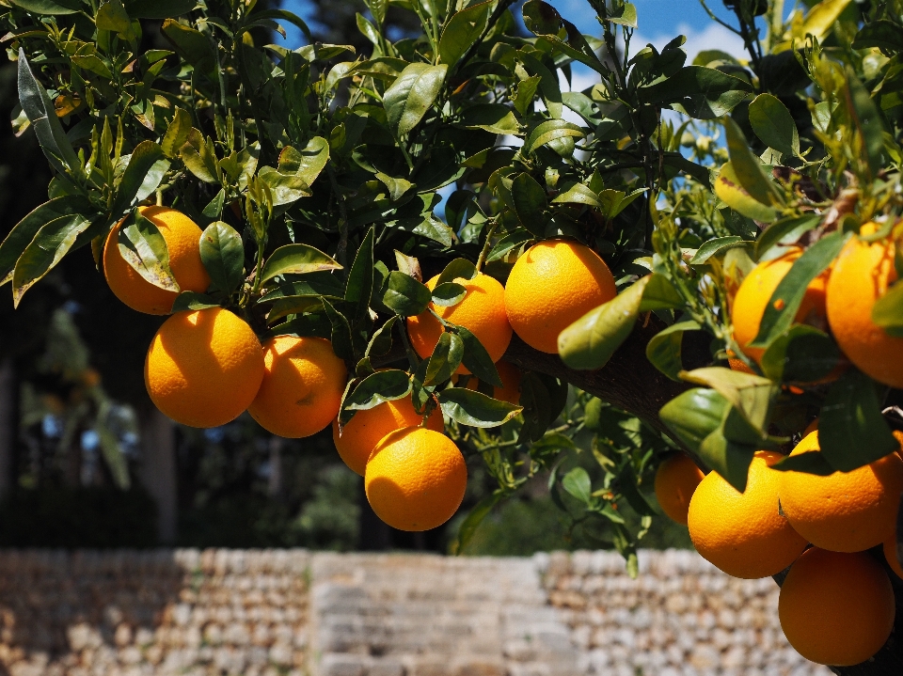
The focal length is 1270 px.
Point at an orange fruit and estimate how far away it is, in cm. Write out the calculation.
Location: (744, 523)
Edges: (717, 472), (766, 576)
Apparent size = √((766 - 717)² + (576 - 472)²) = 115 px
Physical size ≈ 7.4 cm
Depth = focal length × physical size / apparent size = 1270 × 7.4 / 115 = 81.7 cm
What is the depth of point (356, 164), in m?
1.00
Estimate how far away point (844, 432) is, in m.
0.69
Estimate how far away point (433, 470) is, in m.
0.84
